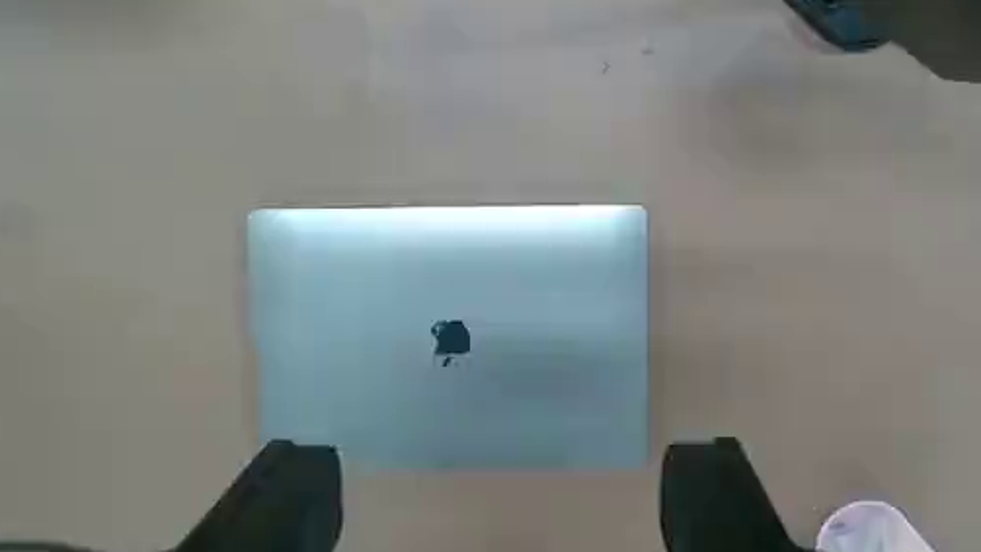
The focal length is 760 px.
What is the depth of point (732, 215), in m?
0.589
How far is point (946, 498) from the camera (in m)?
0.622
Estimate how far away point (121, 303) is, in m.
0.589
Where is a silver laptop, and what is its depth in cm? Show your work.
Pixel: (428, 336)
Edges: (254, 336), (646, 336)
Size in the image = 646 - 254 = 392 px
Actual size ≈ 30.7 cm
Distance from the camera = focal length * actual size / size in the image = 760 * 30.7 / 392 = 59.5 cm
